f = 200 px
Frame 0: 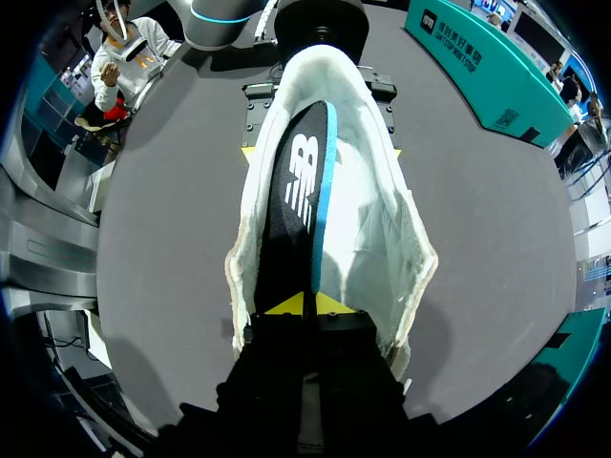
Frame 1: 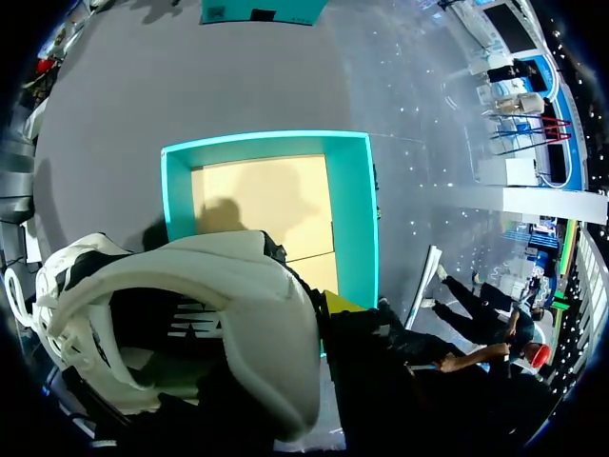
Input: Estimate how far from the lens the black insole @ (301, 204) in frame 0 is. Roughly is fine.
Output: 11 centimeters
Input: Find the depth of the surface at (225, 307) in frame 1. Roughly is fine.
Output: 6 centimeters
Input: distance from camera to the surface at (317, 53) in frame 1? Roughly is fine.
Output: 38 centimeters
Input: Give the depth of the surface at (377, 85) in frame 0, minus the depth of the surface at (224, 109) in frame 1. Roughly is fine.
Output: -20 centimeters
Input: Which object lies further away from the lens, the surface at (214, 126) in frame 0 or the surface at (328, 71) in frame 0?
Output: The surface at (214, 126) in frame 0
